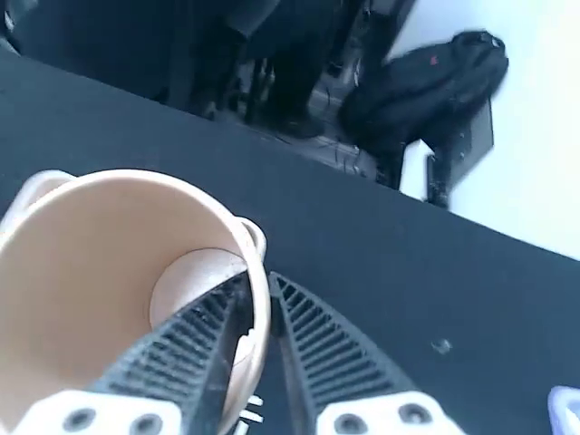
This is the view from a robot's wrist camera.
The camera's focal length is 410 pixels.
Now find how far the cup at pixel (91, 254) is from the spot at pixel (469, 79). Use centimeters.

120.4

Less than 70 centimetres between the lens and the spot at pixel (377, 172)? True or false?

False.

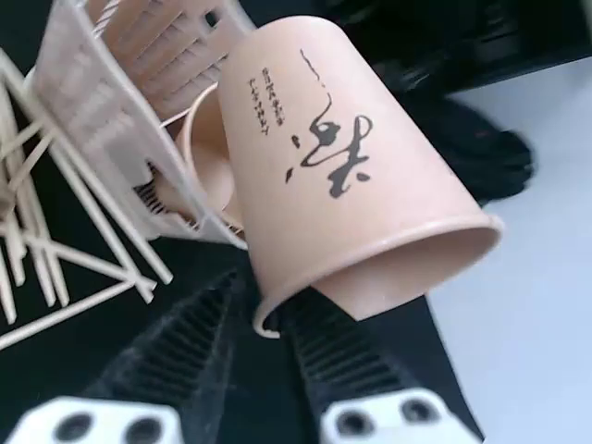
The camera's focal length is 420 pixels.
Now find how far the basket at pixel (121, 92) is from the tan paper cup at pixel (342, 185). Use centimeters.

13.2

Less than 8 centimetres between the lens and the basket at pixel (121, 92)? True or false?

False.

